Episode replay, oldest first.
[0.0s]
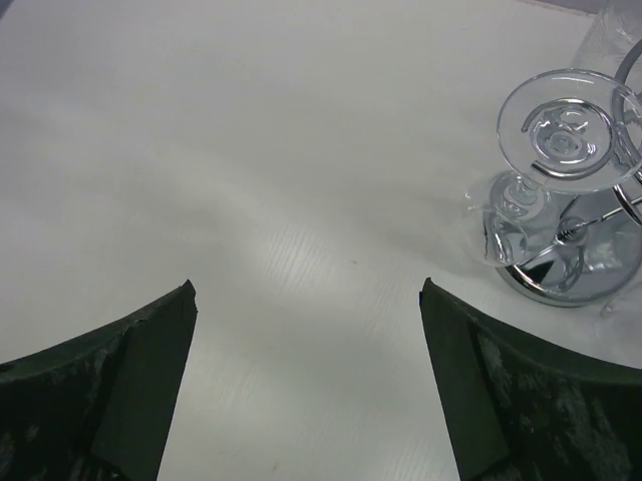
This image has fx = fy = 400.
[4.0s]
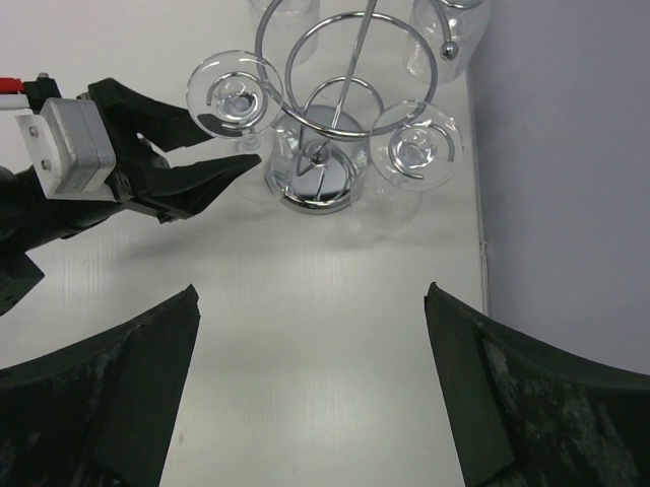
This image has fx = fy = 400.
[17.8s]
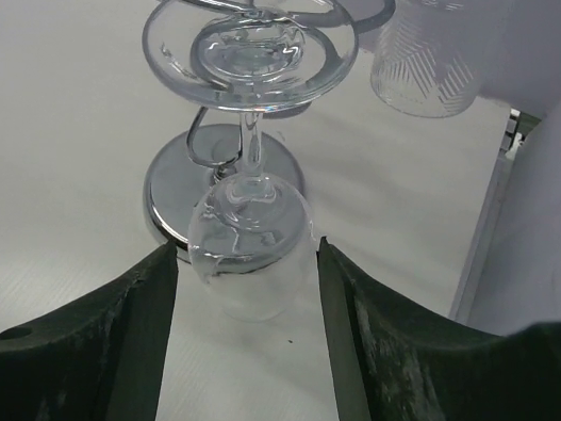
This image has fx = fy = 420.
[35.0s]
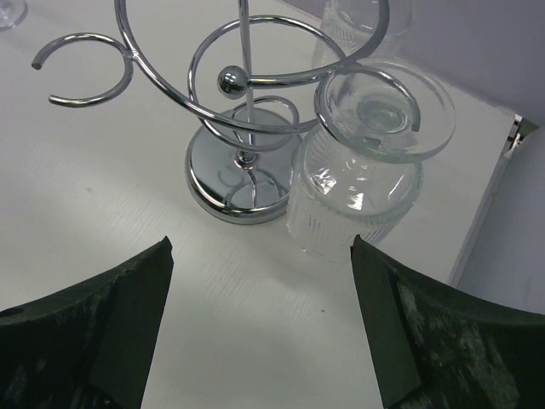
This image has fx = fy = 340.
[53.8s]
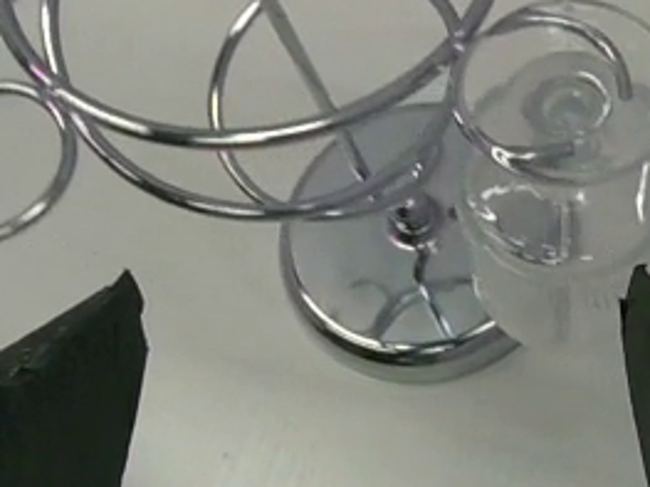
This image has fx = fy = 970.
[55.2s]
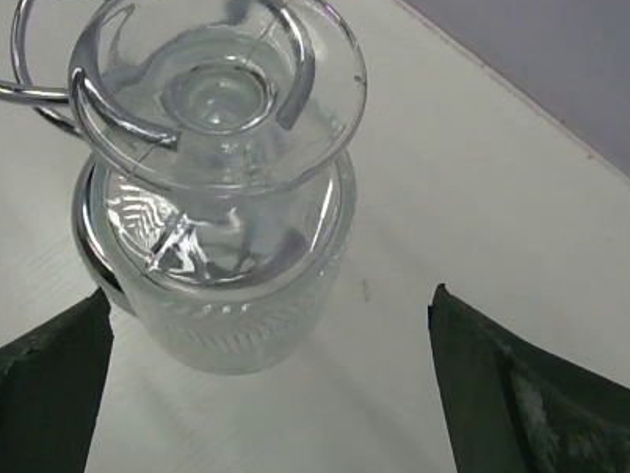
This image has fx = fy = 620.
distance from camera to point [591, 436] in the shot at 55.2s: 7.2 cm.
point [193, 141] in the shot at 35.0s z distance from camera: 40.9 cm.
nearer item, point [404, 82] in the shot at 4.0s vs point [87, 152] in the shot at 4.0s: Point [87, 152] in the shot at 4.0s.
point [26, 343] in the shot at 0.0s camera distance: 49.6 cm.
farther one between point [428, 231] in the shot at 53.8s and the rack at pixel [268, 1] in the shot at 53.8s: Point [428, 231] in the shot at 53.8s.
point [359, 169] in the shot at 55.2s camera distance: 38.6 cm.
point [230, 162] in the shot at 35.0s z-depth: 39.3 cm.
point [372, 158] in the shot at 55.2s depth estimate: 39.0 cm.
